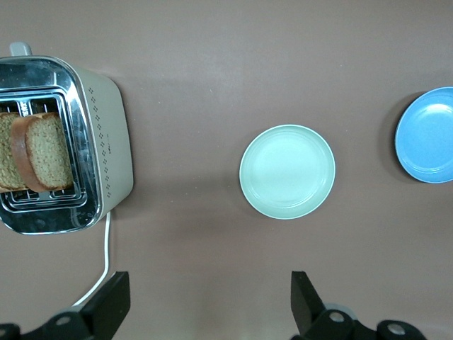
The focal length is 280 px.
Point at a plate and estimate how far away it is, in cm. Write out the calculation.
Position in the image: (287, 171)
Endpoints: (253, 206), (321, 137)
Size in the image = √((321 − 253)² + (206 − 137)²) = 97 px
True size ≈ 19.9 cm
Distance from the camera = focal length × true size ÷ size in the image = 280 × 19.9 ÷ 97 = 57.4 cm
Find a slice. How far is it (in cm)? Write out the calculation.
Position in the image: (38, 143)
Endpoints: (32, 114), (47, 191)
Size in the image = √((47 − 32)² + (191 − 114)²) = 78 px
True size ≈ 10.0 cm
Distance from the camera = focal length × true size ÷ size in the image = 280 × 10.0 ÷ 78 = 35.9 cm
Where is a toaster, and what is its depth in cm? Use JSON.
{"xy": [38, 84], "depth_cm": 35.9}
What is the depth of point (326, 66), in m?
0.548
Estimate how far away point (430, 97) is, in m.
0.552
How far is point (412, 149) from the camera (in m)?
0.575
